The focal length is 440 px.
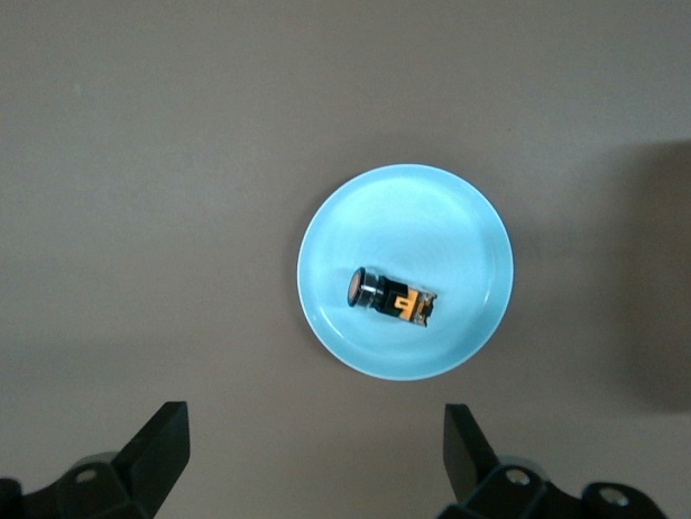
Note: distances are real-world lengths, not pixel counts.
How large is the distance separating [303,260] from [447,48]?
21.9 centimetres

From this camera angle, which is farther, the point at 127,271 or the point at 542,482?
the point at 127,271

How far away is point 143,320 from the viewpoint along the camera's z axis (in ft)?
1.257

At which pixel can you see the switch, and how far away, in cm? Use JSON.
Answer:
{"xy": [394, 298], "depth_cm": 35.4}

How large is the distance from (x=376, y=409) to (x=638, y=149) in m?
0.335

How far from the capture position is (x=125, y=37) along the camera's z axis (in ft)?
1.174

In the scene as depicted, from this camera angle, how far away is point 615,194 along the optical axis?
1.291 feet

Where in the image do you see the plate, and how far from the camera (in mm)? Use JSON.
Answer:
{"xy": [457, 229], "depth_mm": 384}

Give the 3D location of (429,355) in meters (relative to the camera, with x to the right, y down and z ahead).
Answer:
(0.075, 0.087, 0.391)

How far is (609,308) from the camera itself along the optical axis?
0.404 meters

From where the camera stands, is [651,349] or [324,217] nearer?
[324,217]

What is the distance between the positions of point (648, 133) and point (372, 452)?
38.5 cm

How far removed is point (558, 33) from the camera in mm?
376

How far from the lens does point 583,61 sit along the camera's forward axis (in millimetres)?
380

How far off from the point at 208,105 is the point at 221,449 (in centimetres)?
30.9

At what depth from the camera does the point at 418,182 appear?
374 mm

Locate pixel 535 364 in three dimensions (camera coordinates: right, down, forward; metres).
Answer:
(0.179, 0.099, 0.407)

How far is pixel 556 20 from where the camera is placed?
375mm
